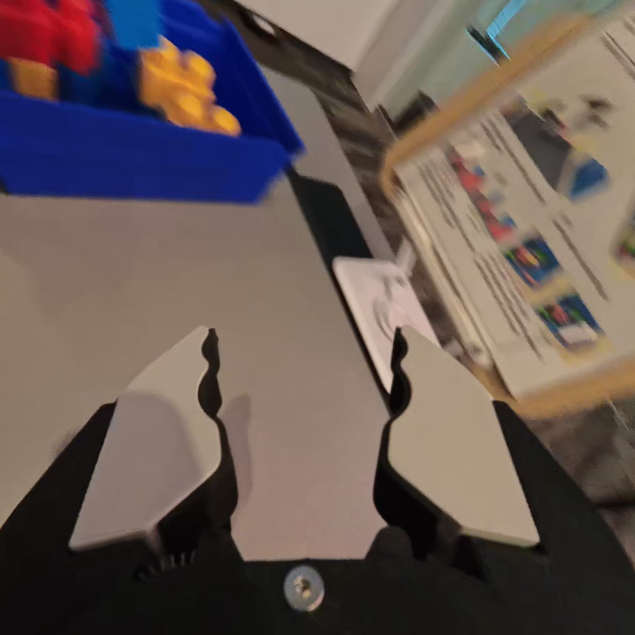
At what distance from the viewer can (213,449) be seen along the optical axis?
0.242 ft

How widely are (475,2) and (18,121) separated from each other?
3.649 meters

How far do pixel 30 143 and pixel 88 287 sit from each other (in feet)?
0.363

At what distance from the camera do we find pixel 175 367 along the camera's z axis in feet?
0.332

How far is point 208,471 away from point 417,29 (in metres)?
3.593

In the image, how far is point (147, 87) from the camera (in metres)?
0.379

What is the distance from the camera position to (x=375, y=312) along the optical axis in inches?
20.20

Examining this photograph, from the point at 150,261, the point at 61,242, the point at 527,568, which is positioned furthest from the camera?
the point at 150,261

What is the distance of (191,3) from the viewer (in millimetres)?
433

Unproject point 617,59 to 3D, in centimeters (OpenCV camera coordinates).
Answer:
(26.6, -22.6, 33.9)

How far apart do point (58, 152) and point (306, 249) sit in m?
0.289

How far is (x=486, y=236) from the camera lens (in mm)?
368

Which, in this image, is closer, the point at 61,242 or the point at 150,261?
the point at 61,242

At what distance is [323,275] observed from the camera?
0.490 metres

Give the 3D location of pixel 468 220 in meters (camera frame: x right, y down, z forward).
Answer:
(0.157, -0.099, 0.379)

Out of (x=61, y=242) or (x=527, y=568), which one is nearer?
(x=527, y=568)

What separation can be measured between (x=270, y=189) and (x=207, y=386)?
0.469 meters

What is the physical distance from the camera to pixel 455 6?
9.527ft

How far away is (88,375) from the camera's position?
0.262 metres

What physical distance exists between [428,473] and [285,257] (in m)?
0.413

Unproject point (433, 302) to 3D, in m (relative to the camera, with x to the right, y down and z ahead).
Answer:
(0.247, -0.026, 0.759)

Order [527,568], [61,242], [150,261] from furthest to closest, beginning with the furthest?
[150,261] > [61,242] > [527,568]
